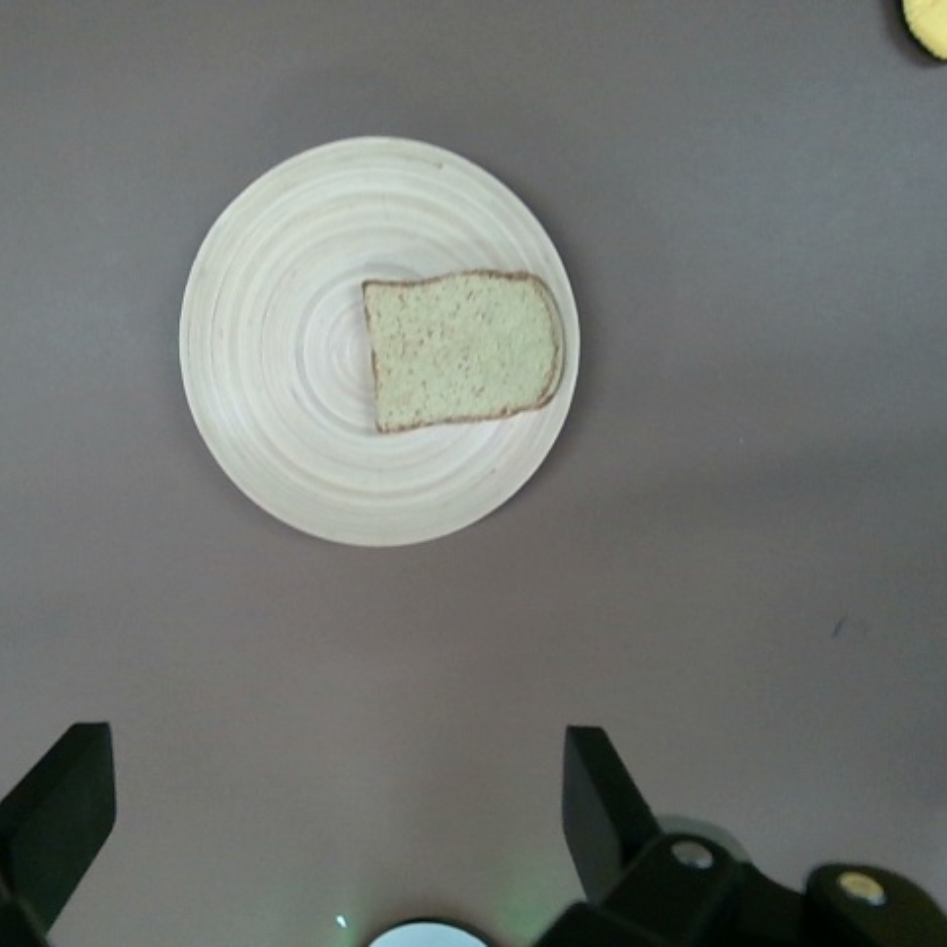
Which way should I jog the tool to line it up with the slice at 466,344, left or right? Pretty sure it's right.
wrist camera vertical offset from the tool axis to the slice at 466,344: Jog 5.0 in up.
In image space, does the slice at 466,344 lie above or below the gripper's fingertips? In the 2D image, the slice at 466,344 is above the gripper's fingertips.
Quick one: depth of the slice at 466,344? That's 21.9 in.
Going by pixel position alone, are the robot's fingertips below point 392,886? No.
